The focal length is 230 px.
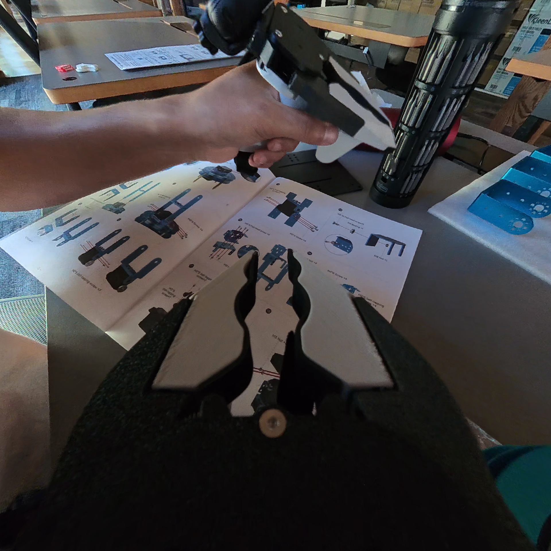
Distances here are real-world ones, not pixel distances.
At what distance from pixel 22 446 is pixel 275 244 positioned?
0.250m

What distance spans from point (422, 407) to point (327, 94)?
0.209 meters

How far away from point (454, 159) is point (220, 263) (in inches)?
17.12

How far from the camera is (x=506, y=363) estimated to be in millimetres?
188

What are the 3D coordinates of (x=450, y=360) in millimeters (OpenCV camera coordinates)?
(143, 70, 190)

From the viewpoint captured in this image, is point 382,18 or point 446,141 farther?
point 382,18

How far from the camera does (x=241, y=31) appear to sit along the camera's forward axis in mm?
161

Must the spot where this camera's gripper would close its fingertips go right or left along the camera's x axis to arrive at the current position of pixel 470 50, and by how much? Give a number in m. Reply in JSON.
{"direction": "right", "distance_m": 0.160}

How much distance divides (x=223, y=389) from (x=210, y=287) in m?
0.045

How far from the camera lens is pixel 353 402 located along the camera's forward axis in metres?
0.062

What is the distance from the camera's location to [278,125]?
0.660 feet

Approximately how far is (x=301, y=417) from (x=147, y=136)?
258 millimetres

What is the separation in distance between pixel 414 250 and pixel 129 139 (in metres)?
0.312

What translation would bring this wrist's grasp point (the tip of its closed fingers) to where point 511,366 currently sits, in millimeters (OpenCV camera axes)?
(192, 89, 35)

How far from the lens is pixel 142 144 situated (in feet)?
0.715

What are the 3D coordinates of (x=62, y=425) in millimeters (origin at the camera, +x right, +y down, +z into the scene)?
(-148, 105, 161)

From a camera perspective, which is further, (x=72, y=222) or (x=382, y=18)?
(x=382, y=18)

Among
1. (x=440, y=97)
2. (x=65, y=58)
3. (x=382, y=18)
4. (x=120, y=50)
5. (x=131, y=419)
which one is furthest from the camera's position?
(x=382, y=18)

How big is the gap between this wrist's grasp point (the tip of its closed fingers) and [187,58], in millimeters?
982

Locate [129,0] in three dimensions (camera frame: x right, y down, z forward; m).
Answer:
(-1.194, -2.256, 1.896)

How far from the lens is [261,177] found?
337mm

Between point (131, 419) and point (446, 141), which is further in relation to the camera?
point (446, 141)

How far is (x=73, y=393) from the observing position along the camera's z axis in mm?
173

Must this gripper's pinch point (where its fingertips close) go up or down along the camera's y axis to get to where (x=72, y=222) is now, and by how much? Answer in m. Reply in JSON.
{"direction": "up", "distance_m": 0.049}

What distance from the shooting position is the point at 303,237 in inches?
10.73

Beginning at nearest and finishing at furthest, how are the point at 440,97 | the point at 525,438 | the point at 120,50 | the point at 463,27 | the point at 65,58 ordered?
the point at 525,438
the point at 463,27
the point at 440,97
the point at 65,58
the point at 120,50

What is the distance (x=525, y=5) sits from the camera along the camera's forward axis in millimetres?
2433
